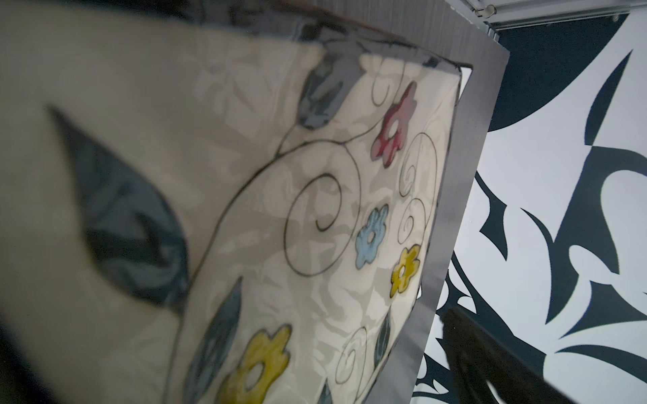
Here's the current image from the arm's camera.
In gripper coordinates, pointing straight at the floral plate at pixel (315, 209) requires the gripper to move up.
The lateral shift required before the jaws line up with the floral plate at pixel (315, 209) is 0.6 centimetres left.
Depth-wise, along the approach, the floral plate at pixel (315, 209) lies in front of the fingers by 2.6 centimetres.
